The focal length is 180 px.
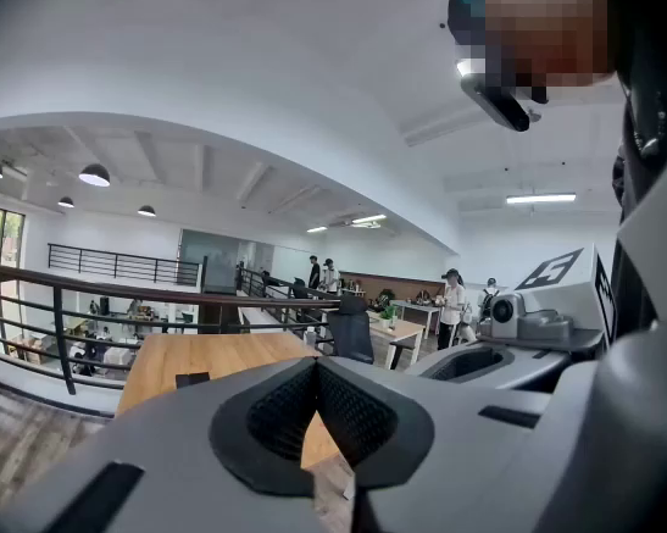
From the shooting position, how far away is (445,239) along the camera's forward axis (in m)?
3.271

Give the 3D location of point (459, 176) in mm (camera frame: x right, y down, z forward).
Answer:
(2401, -1695, 2983)

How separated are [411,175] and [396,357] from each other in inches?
98.54

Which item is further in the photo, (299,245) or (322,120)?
(299,245)

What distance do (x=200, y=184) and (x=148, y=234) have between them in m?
2.529

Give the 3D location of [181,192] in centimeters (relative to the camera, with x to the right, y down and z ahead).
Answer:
(-501.2, -252.2, 472.3)

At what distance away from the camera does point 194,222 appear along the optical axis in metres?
5.119

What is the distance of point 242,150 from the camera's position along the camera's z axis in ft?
3.943

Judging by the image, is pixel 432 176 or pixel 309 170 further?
pixel 432 176

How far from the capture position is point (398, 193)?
7.514 feet

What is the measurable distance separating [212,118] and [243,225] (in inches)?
224.46

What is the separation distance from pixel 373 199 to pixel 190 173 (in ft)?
17.388

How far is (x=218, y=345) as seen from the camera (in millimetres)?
892

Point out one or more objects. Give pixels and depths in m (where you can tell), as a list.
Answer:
- black railing (53,310)
- wooden tabletop (204,365): 0.669 m

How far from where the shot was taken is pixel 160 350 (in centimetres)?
63.6

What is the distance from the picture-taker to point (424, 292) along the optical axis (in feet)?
14.773

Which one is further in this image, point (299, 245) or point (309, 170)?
point (299, 245)

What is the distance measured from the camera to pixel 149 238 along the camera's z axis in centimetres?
437.6
